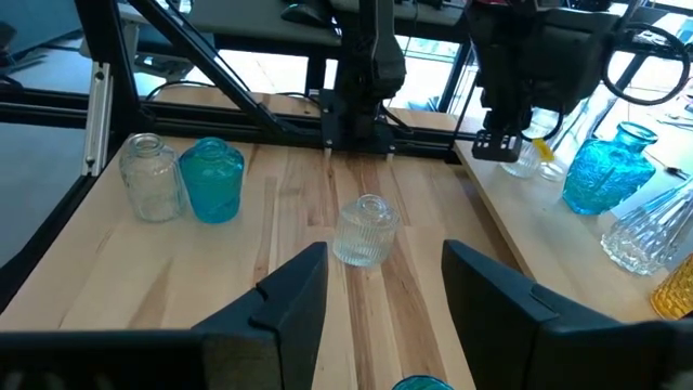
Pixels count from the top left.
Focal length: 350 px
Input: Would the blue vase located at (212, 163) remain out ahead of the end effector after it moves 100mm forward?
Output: Yep
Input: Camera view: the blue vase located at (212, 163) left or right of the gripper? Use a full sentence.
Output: The side of the gripper that the blue vase located at (212, 163) is on is the left.
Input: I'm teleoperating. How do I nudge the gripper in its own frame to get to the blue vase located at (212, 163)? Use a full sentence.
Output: Measured from the fingertips in the tool frame, the blue vase located at (212, 163) lies 167mm left, 46mm down and 278mm forward.
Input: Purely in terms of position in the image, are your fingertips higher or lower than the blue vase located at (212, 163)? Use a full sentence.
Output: In the image, the fingertips appear lower than the blue vase located at (212, 163).
